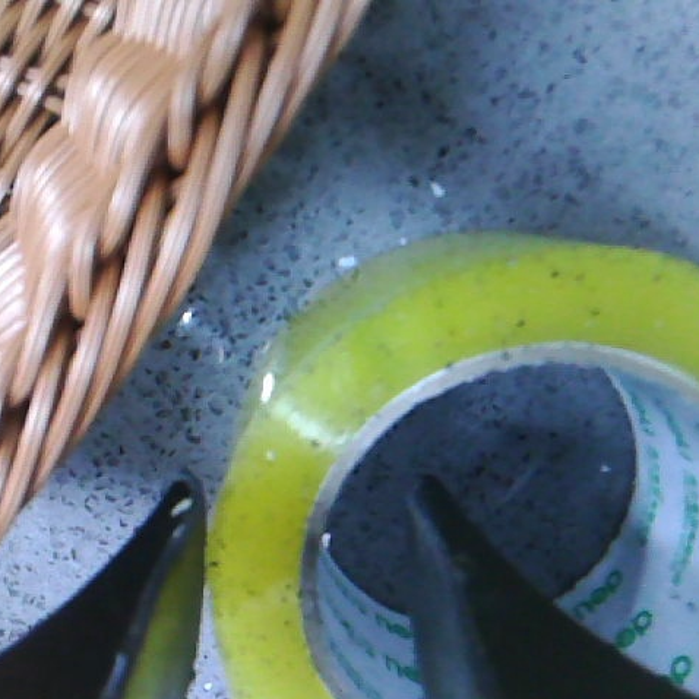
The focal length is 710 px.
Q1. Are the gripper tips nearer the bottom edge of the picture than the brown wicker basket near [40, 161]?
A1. yes

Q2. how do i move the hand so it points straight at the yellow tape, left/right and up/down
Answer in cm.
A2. right: 2.1 cm, up: 3.6 cm

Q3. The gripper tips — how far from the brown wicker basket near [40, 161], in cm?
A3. 7.5 cm

